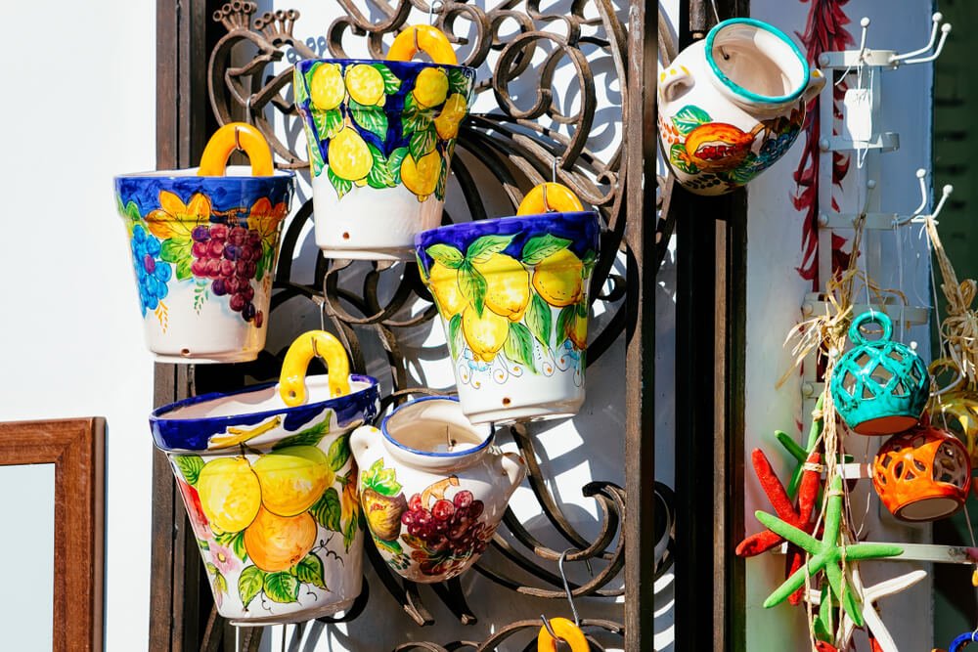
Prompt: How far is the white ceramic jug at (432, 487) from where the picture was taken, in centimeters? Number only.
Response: 174.1

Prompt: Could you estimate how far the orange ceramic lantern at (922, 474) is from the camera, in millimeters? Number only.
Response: 1733

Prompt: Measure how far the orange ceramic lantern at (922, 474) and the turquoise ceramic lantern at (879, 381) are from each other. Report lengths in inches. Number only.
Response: 3.3

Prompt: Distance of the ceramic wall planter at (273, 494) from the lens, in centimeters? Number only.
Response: 178.5

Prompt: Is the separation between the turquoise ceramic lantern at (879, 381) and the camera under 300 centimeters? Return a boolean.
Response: true

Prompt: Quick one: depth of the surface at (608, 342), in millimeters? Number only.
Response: 1834

